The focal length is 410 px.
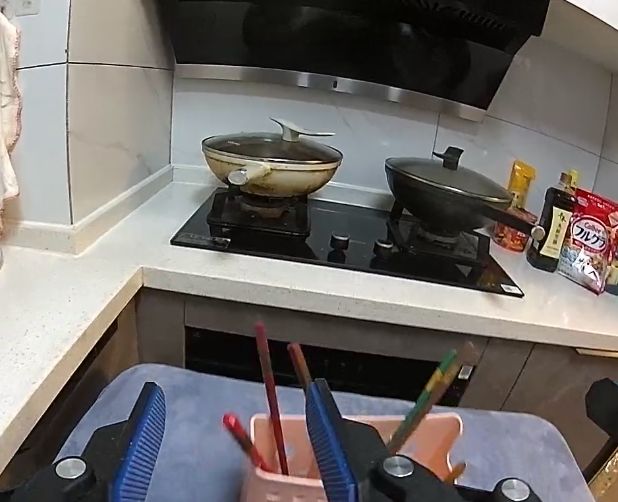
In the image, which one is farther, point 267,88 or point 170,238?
point 267,88

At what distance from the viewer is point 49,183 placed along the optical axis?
61.7cm

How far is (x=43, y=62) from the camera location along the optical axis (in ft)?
1.750

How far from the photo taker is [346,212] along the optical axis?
1.117m

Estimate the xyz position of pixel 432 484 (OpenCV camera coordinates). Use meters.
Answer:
(0.027, 0.046, 0.070)

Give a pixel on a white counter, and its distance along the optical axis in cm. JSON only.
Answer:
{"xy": [21, 318], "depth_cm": 46.3}

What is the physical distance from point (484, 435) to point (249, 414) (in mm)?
340

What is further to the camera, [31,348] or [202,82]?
[202,82]

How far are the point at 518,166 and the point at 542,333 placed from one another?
0.639m

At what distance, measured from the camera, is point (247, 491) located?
26.5 centimetres

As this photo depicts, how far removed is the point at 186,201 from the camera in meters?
1.029

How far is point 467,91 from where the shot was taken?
1.015 m

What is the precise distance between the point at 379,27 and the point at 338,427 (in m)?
1.024

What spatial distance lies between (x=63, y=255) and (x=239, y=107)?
0.692 metres

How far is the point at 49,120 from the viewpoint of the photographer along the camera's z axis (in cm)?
57.5

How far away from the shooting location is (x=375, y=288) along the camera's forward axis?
0.731 meters

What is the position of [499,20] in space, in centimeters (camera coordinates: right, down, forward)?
(46.0, -52.4, 74.8)

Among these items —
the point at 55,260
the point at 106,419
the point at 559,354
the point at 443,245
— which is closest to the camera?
the point at 106,419

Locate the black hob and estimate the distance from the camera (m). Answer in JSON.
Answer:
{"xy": [350, 251], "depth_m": 0.858}
